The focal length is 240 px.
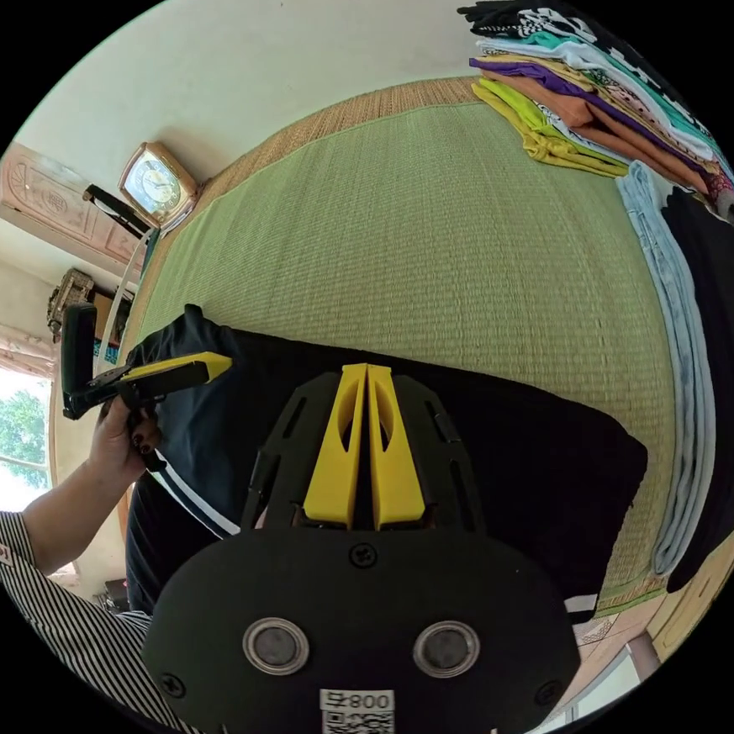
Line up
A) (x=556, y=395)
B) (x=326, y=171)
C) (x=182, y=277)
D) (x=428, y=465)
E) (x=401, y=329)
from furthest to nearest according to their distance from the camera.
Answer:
(x=182, y=277), (x=326, y=171), (x=401, y=329), (x=556, y=395), (x=428, y=465)

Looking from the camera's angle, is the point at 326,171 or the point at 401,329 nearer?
the point at 401,329

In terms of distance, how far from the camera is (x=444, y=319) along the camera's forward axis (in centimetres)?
18.9

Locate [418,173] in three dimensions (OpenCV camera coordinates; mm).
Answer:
(63, -241, 235)

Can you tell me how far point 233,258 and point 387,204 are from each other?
0.267 metres

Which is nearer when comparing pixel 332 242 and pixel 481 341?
pixel 481 341

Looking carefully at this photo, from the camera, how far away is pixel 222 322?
30.3 cm

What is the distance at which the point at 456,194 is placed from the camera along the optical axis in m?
0.209

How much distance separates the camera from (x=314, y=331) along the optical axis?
0.228 metres

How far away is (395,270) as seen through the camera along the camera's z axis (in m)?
0.215

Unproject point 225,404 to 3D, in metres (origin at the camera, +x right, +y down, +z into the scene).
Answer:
(-0.161, 0.042, 0.240)

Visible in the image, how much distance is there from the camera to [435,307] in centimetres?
19.4

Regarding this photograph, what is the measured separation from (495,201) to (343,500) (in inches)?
11.19

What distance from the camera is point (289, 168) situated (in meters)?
0.358

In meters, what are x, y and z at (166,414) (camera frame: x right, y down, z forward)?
(-0.331, 0.076, 0.305)

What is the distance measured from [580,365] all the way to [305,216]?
0.358m

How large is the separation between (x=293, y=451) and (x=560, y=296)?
0.219 meters

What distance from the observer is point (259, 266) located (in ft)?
0.973

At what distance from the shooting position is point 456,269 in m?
0.195

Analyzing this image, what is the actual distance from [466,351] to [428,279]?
0.075 metres

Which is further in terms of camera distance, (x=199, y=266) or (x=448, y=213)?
(x=199, y=266)

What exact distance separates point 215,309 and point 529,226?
1.381 feet

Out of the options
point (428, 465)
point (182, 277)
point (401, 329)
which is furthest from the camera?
point (182, 277)
